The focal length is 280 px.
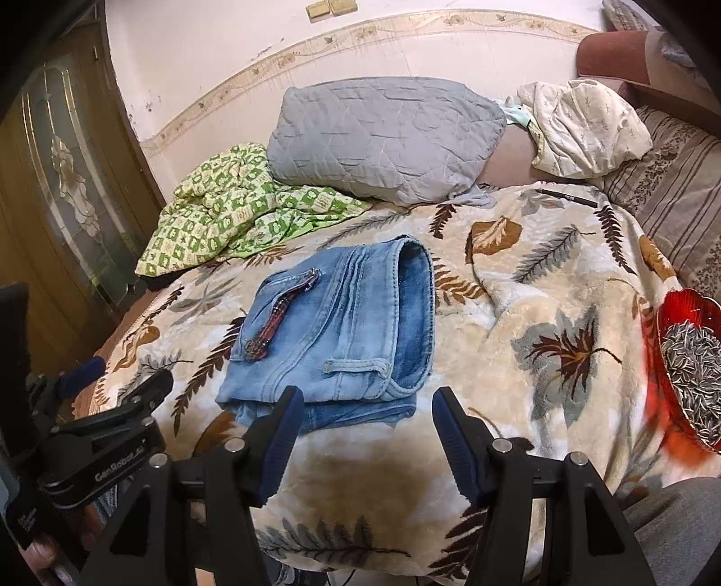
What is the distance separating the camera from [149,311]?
1.854 ft

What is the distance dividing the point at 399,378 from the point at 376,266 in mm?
105

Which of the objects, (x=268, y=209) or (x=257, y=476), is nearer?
(x=257, y=476)

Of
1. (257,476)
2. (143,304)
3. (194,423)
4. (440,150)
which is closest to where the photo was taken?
(257,476)

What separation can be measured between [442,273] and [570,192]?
0.449 m

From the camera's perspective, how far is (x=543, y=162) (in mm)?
495

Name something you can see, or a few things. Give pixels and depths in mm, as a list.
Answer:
- folded pants [338, 325]: 257 mm
- leaf-patterned blanket [541, 316]: 241 mm
- grey pillow [383, 135]: 503 mm

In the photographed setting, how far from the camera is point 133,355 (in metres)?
0.405

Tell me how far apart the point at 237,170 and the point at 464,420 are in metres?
0.821

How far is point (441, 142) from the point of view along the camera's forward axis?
0.473 meters

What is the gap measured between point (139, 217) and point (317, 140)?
97.6cm

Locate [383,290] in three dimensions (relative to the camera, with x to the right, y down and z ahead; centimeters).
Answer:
(1.7, -2.5, 24.9)

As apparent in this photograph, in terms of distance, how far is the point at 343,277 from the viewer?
0.276 metres

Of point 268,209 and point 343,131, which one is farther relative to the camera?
point 268,209

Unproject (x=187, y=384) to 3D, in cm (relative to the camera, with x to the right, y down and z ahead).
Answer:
(-24.9, 9.4, 32.2)

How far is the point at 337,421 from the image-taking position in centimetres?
23.2

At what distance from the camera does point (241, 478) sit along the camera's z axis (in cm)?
6.6

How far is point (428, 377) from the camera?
257 millimetres
